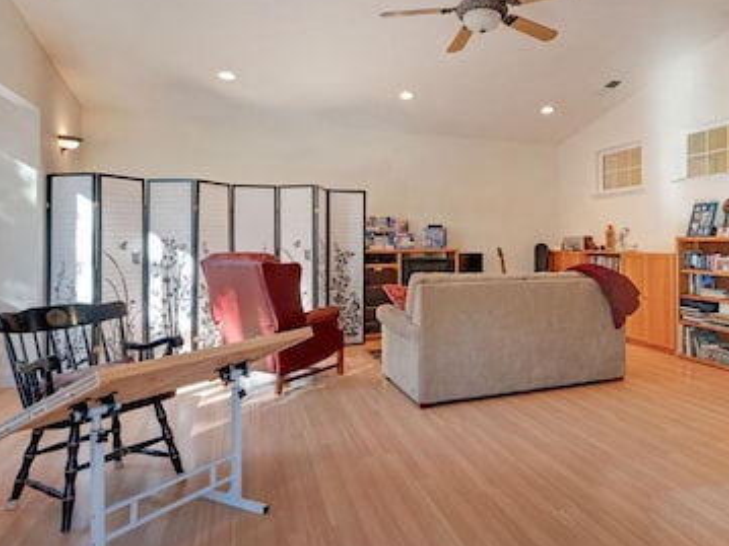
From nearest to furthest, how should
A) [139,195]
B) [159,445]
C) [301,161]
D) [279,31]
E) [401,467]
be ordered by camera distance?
1. [401,467]
2. [159,445]
3. [279,31]
4. [139,195]
5. [301,161]

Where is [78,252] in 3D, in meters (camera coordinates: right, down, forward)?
(-2.56, -0.21, 5.53)

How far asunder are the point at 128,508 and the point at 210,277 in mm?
2279

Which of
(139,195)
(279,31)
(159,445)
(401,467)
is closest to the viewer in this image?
(401,467)

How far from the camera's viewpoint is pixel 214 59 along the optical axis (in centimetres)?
545

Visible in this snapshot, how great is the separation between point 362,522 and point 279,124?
565 centimetres

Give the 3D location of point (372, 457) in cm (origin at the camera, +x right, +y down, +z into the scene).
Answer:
(8, 104, 306)

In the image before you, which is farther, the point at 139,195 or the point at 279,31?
the point at 139,195

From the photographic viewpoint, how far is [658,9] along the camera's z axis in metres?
4.26

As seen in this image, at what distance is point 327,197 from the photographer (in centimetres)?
646

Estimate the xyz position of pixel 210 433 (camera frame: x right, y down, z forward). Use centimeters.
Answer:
(-93, 102, 367)

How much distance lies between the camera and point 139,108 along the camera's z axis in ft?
22.1

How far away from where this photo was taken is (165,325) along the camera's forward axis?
6011 millimetres

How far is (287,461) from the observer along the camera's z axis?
3.12 metres

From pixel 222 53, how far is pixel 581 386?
452cm

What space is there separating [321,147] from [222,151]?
121 centimetres

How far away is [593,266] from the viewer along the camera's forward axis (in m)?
4.22

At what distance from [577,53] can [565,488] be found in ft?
14.5

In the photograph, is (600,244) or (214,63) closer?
(214,63)

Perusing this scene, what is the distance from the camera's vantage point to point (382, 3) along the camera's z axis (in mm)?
4352

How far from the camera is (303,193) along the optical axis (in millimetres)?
6359

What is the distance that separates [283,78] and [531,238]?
14.0 ft
